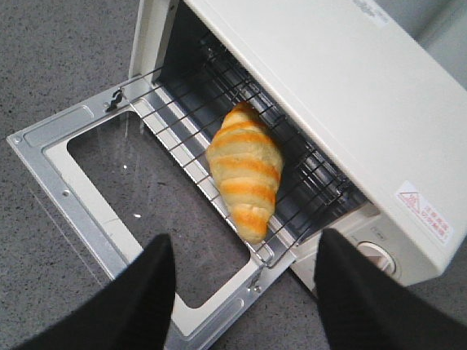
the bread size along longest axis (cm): 11
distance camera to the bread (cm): 38
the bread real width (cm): 7
